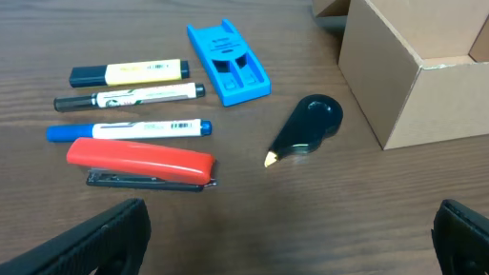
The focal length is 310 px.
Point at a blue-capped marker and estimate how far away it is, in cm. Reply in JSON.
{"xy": [196, 127], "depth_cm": 28.0}
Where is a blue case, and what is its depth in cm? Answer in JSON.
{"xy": [231, 63], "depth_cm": 33.4}
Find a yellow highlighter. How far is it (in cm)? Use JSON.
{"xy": [112, 74], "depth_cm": 31.9}
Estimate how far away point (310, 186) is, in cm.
25.9
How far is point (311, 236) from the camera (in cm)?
22.9
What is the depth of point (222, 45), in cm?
34.9
